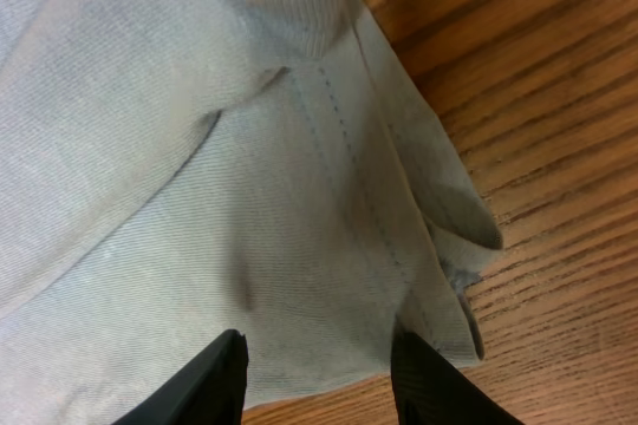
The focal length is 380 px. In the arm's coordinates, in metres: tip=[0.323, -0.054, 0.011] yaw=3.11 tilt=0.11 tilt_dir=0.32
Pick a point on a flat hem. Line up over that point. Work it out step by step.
Flat hem: at (417, 224)
Where the gripper would land: (322, 312)
Gap right in the image ≈ 0.022 m
Gap up in the image ≈ 0.029 m
Image right, in the arm's axes = (cos(yaw), sin(yaw)) = (cos(3.11), sin(3.11)) = (-1.000, 0.032)
Image up, in the arm's axes = (-sin(yaw), cos(yaw)) = (-0.032, -1.000)
Move = gap right × image right + gap up × image up = 0.022 × (-1.000, 0.032) + 0.029 × (-0.032, -1.000) = (-0.023, -0.028) m
Target = tip + move = (0.323, -0.054) + (-0.023, -0.028) = (0.300, -0.082) m
Length of the move = √((-0.023)² + (-0.028)²) = 0.036 m
Lined up before the move (within 0.02 m)? 0.036 ≥ 0.02, so no
